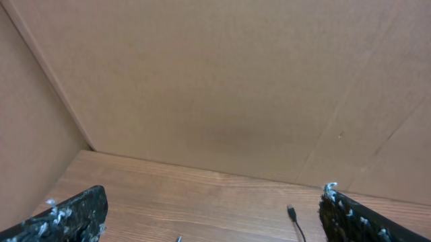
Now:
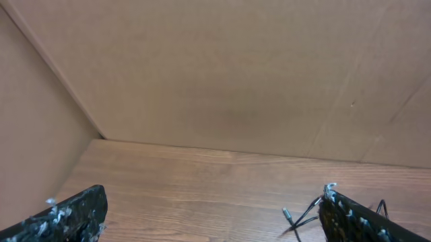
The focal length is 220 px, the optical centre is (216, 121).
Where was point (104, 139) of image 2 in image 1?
[92, 151]
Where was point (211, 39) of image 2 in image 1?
[210, 65]
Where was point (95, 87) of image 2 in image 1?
[92, 99]
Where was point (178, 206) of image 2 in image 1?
[163, 226]
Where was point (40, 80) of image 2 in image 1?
[35, 87]
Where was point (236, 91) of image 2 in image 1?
[230, 115]
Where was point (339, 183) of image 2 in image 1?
hidden
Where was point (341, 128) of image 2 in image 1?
[329, 158]
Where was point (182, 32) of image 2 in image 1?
[183, 56]
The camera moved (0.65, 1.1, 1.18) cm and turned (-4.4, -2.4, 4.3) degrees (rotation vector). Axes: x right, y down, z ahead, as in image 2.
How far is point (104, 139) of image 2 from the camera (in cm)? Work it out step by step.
Match in image 1: (92, 151)
Lens distortion: small
Corrected for the turn = (92, 151) rotated by (4.4, 2.4, -4.3) degrees = (107, 142)
Shift in x = 107 - 104 = 3 px, too small to triangulate
Depth by eye ≈ 77.7 cm
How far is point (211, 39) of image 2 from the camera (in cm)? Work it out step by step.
Match in image 1: (210, 65)
Lens distortion: small
Corrected for the turn = (210, 65) rotated by (4.4, 2.4, -4.3) degrees = (214, 47)
Shift in y = 47 - 39 = 8 px, too small to triangulate
Depth by eye ≈ 42.4 cm
